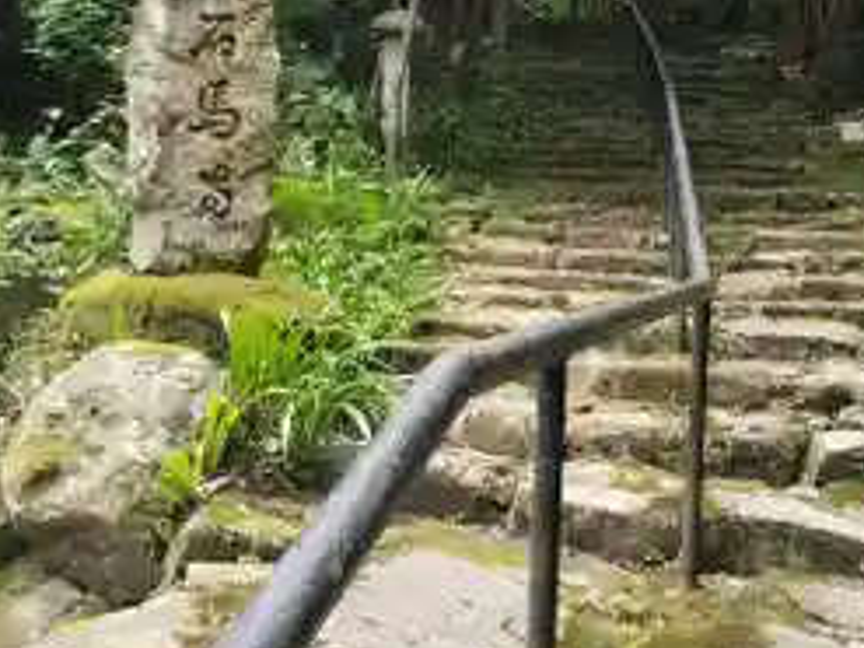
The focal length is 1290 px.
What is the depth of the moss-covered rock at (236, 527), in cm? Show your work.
Edge pixels: (181, 527), (303, 527)
Real size ≈ 35.2 cm
Size in pixels = 303 − 181 = 122 px
Depth = focal length × real size / size in pixels = 1290 × 35.2 / 122 = 372.2 cm
